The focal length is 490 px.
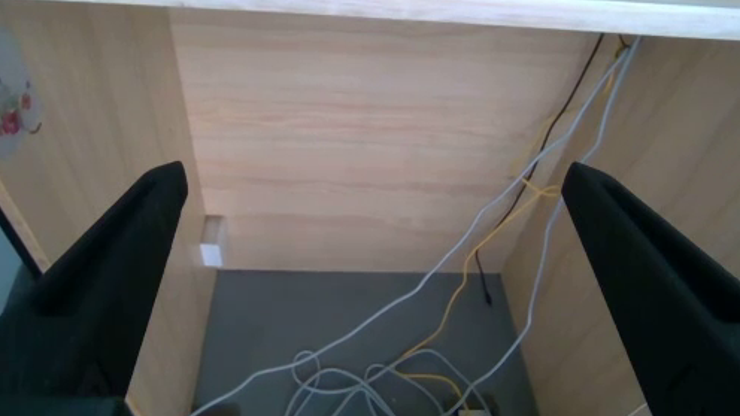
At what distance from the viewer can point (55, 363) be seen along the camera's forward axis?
73mm

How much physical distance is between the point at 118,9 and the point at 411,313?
80.3cm

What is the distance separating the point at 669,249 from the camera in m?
0.10

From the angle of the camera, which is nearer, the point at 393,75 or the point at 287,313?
the point at 393,75

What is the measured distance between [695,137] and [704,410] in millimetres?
637

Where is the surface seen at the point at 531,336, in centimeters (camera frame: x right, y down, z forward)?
(32.1, 25.8, 101.2)

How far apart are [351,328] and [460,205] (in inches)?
13.39

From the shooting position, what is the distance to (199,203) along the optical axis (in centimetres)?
88.6

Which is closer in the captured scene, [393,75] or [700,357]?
[700,357]

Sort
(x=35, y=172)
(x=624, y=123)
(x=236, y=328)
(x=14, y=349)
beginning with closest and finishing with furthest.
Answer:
(x=14, y=349)
(x=35, y=172)
(x=624, y=123)
(x=236, y=328)

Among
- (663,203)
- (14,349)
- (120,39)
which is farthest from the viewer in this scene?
(663,203)

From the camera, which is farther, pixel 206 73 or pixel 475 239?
pixel 475 239

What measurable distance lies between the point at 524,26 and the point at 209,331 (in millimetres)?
913

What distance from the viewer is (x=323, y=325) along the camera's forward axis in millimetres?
1028

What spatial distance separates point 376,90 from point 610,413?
0.61 meters

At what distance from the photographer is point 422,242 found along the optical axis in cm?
106.8

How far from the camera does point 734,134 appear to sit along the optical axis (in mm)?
562

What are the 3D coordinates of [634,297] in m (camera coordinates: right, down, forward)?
(0.055, 0.019, 0.106)

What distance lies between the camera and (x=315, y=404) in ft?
3.07

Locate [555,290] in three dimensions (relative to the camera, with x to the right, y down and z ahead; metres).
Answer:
(0.336, 0.151, 0.923)

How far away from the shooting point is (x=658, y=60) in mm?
669

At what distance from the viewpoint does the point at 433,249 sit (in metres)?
1.09

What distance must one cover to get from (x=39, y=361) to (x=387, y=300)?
1.02m
